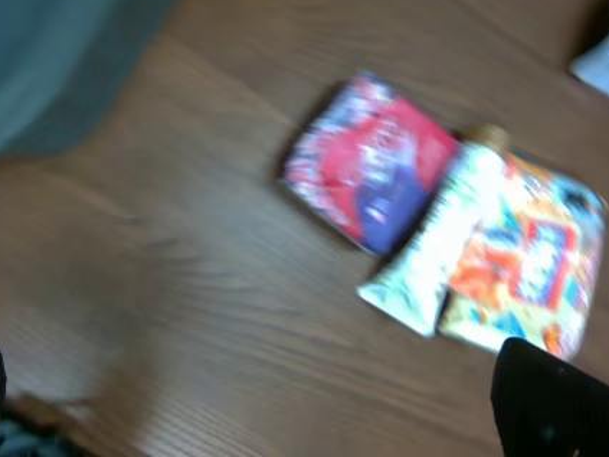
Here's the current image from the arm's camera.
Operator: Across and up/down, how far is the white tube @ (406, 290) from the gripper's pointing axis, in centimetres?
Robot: right 15.2 centimetres and down 19.3 centimetres
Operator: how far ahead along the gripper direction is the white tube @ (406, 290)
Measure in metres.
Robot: about 0.280 metres
